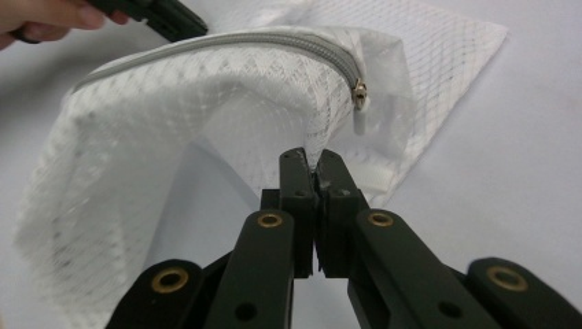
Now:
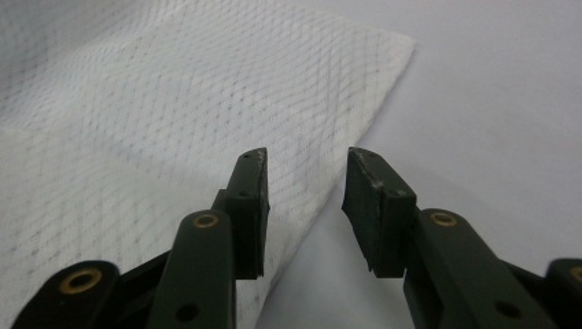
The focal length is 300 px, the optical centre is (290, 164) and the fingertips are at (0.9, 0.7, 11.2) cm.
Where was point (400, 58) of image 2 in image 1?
[493, 43]
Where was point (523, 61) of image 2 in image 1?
out of view
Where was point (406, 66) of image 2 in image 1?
[496, 53]
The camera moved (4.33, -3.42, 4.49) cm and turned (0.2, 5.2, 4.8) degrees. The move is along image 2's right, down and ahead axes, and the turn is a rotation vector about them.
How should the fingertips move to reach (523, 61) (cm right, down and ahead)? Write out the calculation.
Same point in image 1: out of view, so can't triangulate
Depth ≈ 14.3 cm
Right of the camera ≈ 11.3 cm
Down from the camera ≈ -5.0 cm
From the fingertips = (right, down, depth) − fingertips = (11.3, -5.0, 14.3) − (0.9, 0.7, 11.2) = (10.4, -5.7, 3.1) cm
Between the fingers? no
